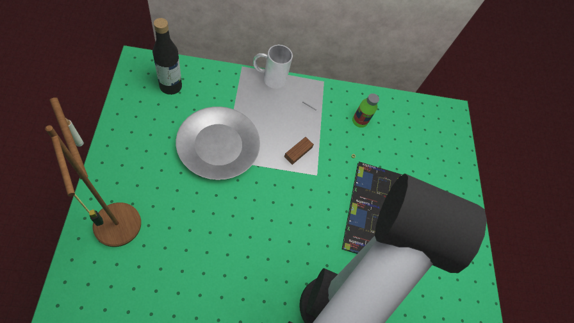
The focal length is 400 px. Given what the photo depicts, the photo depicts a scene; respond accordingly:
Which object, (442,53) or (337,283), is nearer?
(337,283)

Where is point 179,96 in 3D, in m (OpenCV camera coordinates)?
(-0.292, -0.176, 1.092)

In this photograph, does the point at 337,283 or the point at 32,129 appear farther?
the point at 32,129

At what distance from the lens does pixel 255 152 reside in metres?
1.034

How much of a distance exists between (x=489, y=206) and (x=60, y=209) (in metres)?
1.950

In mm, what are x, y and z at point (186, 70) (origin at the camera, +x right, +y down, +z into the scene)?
(-283, -254, 1132)

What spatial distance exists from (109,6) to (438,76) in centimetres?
185.5

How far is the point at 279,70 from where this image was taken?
108.3 centimetres

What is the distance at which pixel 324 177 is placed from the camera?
1054mm

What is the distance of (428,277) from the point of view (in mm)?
981

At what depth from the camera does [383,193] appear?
3.441ft

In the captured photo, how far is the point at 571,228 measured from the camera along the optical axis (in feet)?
6.572

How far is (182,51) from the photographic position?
156.2cm

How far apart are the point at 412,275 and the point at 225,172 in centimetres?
59.6

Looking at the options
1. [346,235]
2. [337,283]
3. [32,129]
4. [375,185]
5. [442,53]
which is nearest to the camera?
[337,283]

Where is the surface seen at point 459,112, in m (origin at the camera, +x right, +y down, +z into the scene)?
(0.522, -0.149, 1.225)

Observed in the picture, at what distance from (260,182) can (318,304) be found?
35.4 centimetres

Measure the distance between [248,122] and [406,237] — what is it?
663 mm

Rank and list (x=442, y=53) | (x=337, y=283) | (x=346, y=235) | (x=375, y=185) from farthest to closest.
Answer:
(x=442, y=53) → (x=375, y=185) → (x=346, y=235) → (x=337, y=283)

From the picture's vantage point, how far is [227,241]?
94.1 cm

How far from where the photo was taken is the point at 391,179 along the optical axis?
1.071 metres

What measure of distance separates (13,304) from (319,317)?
142.5cm
